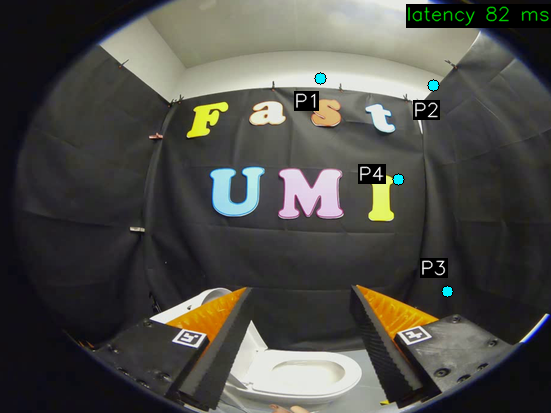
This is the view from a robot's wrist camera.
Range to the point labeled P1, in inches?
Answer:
52.6 inches.
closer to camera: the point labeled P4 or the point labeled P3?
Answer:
The point labeled P3.
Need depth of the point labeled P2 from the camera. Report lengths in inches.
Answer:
44.4 inches.
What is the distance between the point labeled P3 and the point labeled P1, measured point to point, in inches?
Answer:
78.6 inches.
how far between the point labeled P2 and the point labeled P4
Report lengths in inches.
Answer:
59.8 inches.
